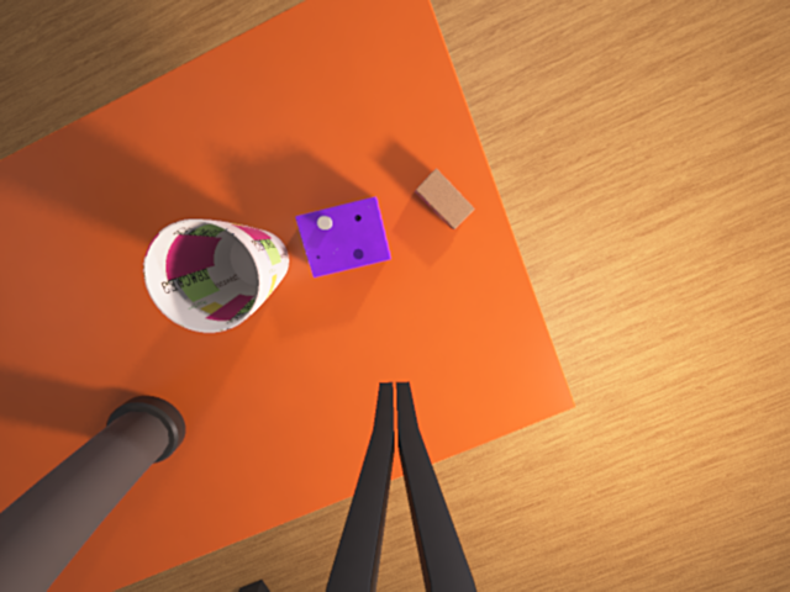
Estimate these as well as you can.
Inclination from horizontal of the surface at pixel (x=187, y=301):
85 degrees
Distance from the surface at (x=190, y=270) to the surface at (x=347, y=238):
15.6 cm
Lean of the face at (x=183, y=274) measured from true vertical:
5 degrees
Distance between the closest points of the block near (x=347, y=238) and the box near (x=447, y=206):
4.3 cm
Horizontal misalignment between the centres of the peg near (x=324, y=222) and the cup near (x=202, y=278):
9.8 cm
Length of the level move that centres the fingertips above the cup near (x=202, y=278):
15.6 cm
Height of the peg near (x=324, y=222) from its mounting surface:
1.0 cm
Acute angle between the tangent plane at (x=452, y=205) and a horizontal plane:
0 degrees
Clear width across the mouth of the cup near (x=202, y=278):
9.1 cm
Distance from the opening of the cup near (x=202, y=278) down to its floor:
12.4 cm
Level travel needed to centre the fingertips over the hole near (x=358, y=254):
4.7 cm
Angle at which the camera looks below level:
77 degrees
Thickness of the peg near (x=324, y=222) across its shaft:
1.3 cm
